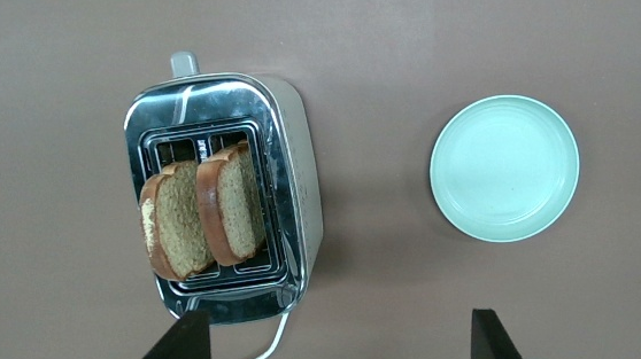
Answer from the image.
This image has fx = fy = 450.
<question>Along the image's horizontal axis, which side of the toaster do the jaws fall on?
[1] left
[2] right</question>
<answer>[2]</answer>
<question>Does the distance from the fingertips to the slice, in a straight line, come to more than 0.58 m?
[1] Yes
[2] No</question>
<answer>[2]</answer>
<question>For moving the toaster to the slice, state the direction in the image: up or down.
[1] down
[2] up</question>
<answer>[1]</answer>
